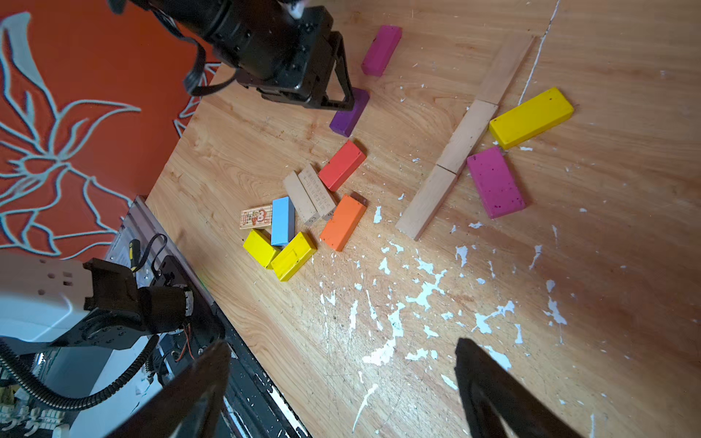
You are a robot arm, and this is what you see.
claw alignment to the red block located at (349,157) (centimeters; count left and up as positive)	-0.5, 0.9
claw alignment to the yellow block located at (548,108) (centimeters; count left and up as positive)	-19.0, 6.8
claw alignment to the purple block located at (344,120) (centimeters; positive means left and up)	0.1, 4.5
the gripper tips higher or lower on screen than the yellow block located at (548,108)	lower
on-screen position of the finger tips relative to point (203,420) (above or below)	above
